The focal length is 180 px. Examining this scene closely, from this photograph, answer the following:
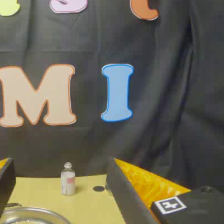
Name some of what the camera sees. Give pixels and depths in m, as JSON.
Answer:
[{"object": "bottle", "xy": [68, 178], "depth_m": 0.641}, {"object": "dark disc", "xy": [99, 188], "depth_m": 0.721}]

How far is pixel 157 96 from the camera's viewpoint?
0.947 metres

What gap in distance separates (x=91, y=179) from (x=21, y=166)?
34.9 centimetres

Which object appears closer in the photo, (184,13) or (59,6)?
(59,6)

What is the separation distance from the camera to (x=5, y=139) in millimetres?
740

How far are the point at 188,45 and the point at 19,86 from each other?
0.972m

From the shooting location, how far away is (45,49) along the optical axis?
0.743 m

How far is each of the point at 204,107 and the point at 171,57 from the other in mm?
358

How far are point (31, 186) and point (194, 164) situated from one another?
2.771ft

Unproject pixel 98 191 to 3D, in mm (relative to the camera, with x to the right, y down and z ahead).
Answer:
(-34, 378, 702)

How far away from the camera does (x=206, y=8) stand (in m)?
0.803

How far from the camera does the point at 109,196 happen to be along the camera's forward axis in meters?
0.664

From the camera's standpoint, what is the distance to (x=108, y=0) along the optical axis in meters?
0.802

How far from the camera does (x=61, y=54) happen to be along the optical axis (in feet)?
2.549

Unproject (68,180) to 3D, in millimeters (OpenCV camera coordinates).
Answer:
(-147, 303, 643)

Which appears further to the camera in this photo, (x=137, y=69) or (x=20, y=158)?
(x=137, y=69)

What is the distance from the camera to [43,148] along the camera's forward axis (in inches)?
31.90

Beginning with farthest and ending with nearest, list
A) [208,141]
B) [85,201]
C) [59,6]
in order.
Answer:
1. [208,141]
2. [59,6]
3. [85,201]
